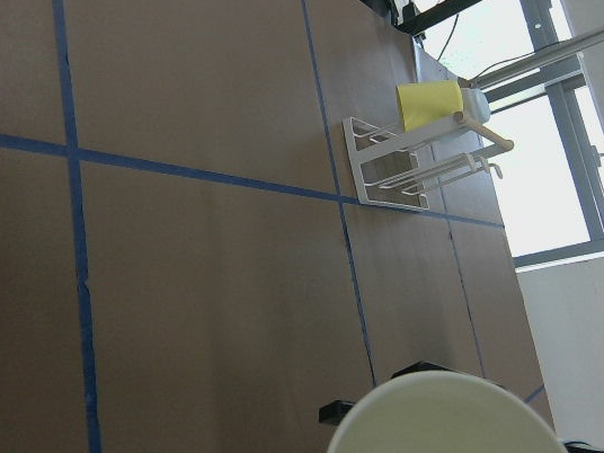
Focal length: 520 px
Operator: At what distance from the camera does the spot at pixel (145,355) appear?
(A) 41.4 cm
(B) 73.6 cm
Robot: (A) 41.4 cm
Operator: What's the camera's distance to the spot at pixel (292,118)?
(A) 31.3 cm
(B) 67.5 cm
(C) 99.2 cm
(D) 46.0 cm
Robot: (B) 67.5 cm
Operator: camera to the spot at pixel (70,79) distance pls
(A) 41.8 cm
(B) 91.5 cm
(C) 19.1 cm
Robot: (A) 41.8 cm
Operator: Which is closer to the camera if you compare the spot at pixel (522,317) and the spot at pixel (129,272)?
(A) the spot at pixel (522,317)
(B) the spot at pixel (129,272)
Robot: (B) the spot at pixel (129,272)
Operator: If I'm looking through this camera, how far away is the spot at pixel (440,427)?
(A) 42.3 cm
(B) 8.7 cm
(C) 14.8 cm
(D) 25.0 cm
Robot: (D) 25.0 cm
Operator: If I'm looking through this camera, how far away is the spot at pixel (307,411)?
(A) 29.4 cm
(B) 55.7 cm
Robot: (B) 55.7 cm
